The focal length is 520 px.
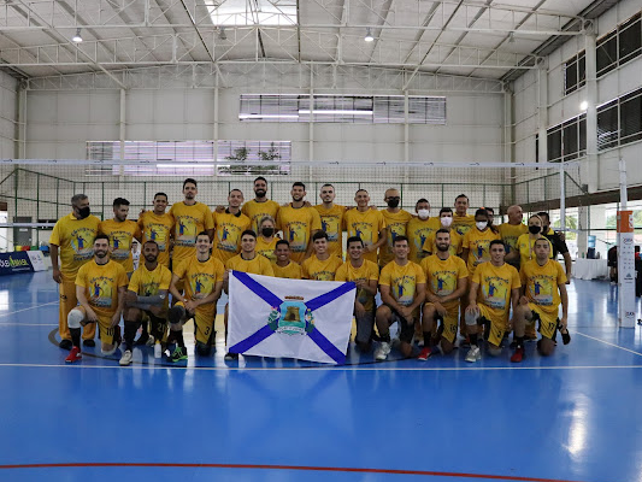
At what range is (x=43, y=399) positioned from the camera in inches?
178

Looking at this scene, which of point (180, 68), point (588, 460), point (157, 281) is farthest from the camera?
point (180, 68)

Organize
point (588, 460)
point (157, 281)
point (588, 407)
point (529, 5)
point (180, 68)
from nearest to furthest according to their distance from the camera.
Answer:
1. point (588, 460)
2. point (588, 407)
3. point (157, 281)
4. point (529, 5)
5. point (180, 68)

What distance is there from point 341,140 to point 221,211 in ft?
66.4

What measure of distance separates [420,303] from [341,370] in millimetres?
1321

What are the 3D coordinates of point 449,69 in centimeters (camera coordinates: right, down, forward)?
(659, -878, 2671)

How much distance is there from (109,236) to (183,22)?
18606mm

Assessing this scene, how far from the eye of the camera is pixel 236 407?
4.34 meters

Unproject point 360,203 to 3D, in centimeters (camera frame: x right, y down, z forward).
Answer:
(54, -52, 710)

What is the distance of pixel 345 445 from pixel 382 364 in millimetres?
2363

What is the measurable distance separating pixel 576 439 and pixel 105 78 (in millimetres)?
29065

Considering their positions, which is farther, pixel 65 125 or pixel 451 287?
pixel 65 125

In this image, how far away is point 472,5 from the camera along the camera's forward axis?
19.7 metres

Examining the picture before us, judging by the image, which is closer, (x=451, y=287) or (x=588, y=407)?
(x=588, y=407)

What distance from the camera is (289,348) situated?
235 inches

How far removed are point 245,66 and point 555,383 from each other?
25.0m

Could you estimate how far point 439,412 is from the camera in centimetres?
427

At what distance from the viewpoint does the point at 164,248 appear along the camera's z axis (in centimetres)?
680

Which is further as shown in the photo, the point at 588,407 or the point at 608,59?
the point at 608,59

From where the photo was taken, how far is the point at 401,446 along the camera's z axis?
140 inches

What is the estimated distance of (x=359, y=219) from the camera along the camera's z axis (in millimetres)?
7148

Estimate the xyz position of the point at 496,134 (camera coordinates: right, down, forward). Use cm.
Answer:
(929, -564, 2762)

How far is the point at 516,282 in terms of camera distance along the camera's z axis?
20.9ft
